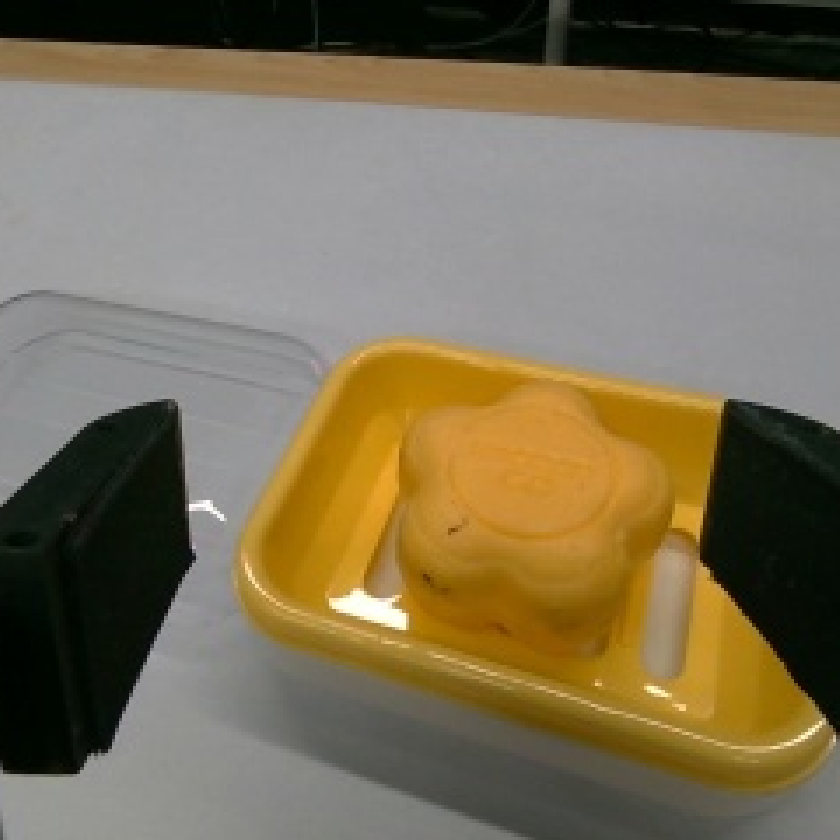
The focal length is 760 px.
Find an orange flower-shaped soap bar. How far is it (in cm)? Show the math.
Location: (537, 498)
Edge pixels: (402, 471), (653, 549)
Size in the image = √((653 − 402)² + (549 − 471)²) = 263 px
Physical size ≈ 5.9 cm
Depth = focal length × physical size / size in the image = 760 × 5.9 / 263 = 17.0 cm
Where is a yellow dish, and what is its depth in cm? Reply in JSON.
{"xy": [334, 582], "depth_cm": 19.6}
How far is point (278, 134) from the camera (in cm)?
36.6
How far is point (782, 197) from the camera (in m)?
0.303
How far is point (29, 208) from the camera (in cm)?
34.3
